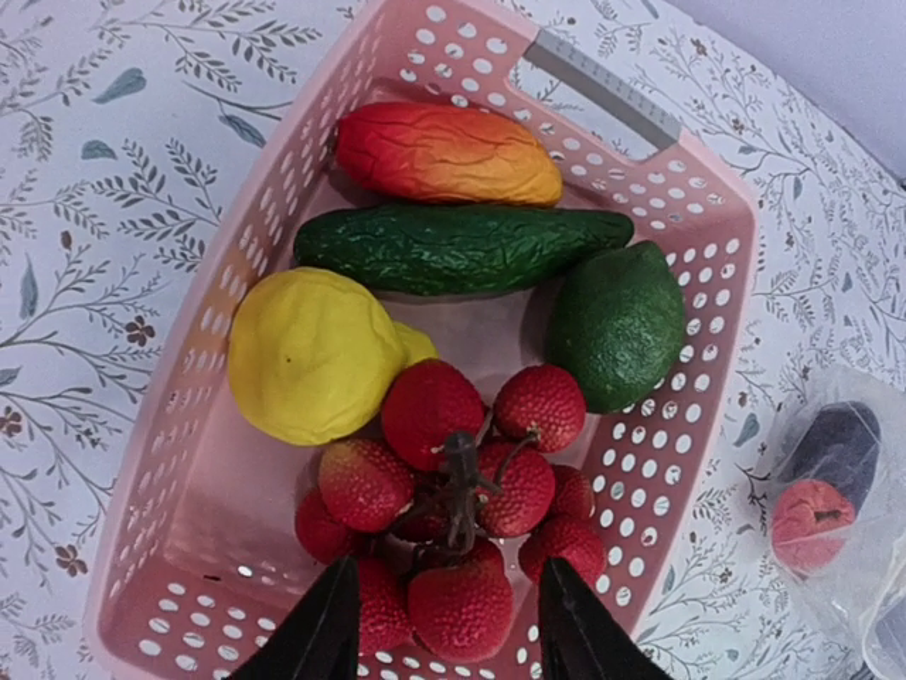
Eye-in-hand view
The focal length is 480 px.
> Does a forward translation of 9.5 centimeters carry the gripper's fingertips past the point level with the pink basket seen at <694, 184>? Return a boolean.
False
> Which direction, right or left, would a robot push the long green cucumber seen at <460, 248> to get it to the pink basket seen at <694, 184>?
Right
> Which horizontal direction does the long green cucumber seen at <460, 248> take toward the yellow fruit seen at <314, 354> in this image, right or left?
Left
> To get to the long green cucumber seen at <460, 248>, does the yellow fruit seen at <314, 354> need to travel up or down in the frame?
Up
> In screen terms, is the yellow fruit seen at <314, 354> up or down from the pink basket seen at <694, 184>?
Down
